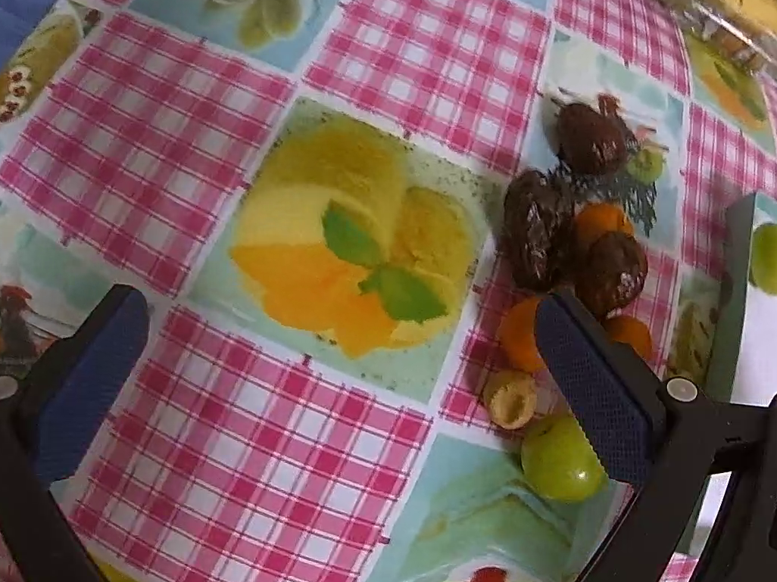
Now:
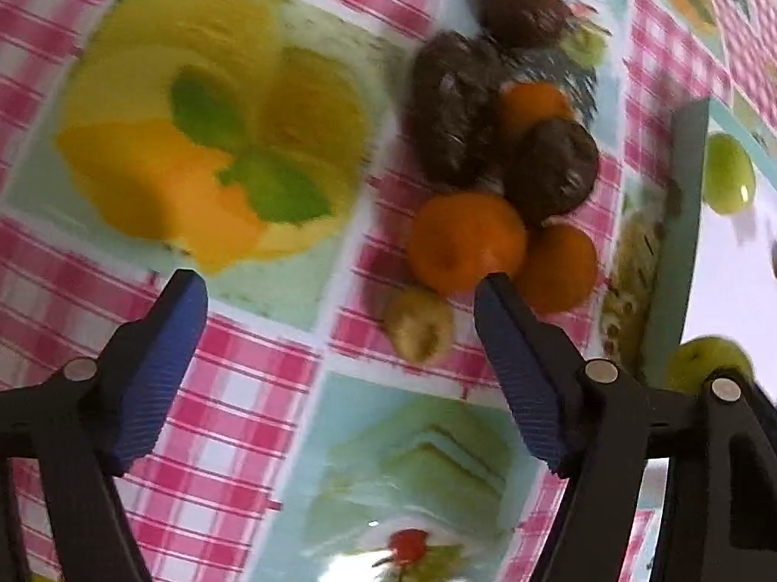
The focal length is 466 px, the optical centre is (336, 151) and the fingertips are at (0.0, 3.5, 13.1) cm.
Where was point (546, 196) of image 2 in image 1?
[606, 295]
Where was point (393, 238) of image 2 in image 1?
[491, 332]
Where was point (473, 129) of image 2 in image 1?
[552, 246]
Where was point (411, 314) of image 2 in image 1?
[503, 388]
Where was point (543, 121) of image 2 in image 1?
[603, 235]
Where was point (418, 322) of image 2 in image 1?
[508, 393]
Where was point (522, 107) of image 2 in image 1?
[589, 225]
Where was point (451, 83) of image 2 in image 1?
[535, 211]
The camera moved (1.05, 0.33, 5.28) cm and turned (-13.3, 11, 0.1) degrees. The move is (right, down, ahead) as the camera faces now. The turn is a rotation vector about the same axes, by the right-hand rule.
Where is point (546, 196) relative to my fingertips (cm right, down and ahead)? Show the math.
Same point in image 1: (606, 295)
Lens distortion: too large to triangulate
Depth by eye ≈ 13.6 cm
Right of the camera ≈ 6.6 cm
Down from the camera ≈ 1.4 cm
From the fingertips = (right, down, depth) − fingertips = (6.6, 1.4, 13.6) − (0.0, 3.5, 13.1) = (6.6, -2.1, 0.5) cm
If I closed now, would that point be between the fingertips? no
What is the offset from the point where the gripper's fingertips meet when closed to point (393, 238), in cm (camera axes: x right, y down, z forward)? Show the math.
Same point in image 1: (491, 332)
Lens distortion: too large to triangulate
Depth by eye ≈ 16.3 cm
Right of the camera = (x − centre x) × depth / focal length = (393 − 336) × 16.3 / 466 = 2.0 cm
Down from the camera = (y − centre y) × depth / focal length = (238 − 151) × 16.3 / 466 = 3.0 cm
From the fingertips = (right, down, depth) − fingertips = (2.0, 3.0, 16.3) − (0.0, 3.5, 13.1) = (2.0, -0.5, 3.2) cm
If I closed now, would that point be between the fingertips? no
